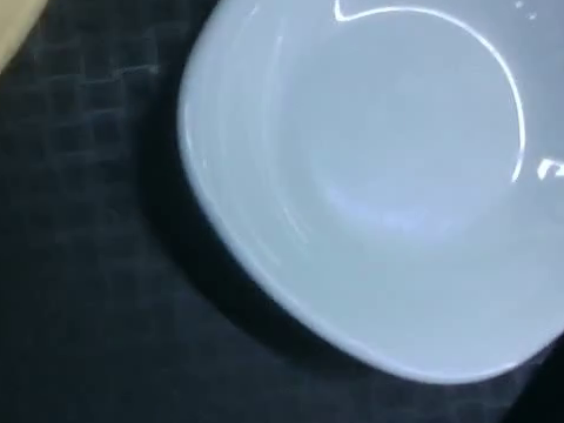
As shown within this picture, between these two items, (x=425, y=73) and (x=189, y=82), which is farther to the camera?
(x=425, y=73)

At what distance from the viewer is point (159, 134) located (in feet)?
1.010

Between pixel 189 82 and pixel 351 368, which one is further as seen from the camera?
pixel 351 368

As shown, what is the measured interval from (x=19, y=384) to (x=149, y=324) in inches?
1.62

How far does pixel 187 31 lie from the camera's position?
312mm

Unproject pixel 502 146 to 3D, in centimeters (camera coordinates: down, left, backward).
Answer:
(-1.9, -6.3, -32.8)

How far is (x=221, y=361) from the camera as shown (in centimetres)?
30.9

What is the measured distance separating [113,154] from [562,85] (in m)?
0.129

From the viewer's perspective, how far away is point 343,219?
31.4 cm

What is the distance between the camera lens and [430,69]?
12.76 inches

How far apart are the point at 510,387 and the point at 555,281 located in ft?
0.134

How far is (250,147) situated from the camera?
0.971 feet

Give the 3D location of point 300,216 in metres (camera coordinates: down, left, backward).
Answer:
(0.002, -0.005, -0.304)

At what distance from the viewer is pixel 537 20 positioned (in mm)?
321

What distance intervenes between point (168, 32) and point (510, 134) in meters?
0.105

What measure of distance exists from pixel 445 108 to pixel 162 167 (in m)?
0.085

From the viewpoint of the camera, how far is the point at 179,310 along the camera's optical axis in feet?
1.005

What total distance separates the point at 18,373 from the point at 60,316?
20 millimetres

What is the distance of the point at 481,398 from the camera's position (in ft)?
1.076

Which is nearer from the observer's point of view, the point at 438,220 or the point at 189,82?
the point at 189,82

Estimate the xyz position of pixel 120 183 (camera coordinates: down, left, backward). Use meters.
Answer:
(-0.008, 0.046, -0.304)
